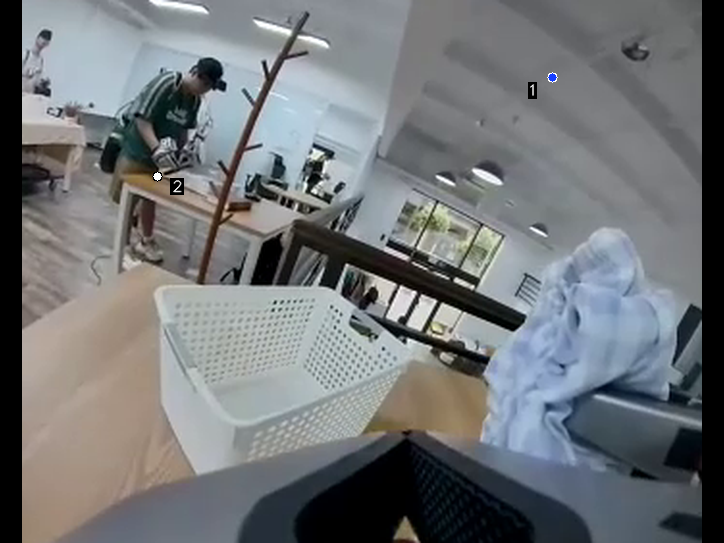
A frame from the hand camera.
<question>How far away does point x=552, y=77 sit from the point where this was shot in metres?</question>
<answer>About 2.81 m.</answer>
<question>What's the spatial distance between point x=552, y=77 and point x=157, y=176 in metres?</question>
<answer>Just about 4.21 m.</answer>
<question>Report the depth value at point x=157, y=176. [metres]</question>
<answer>It's about 1.77 m away.</answer>
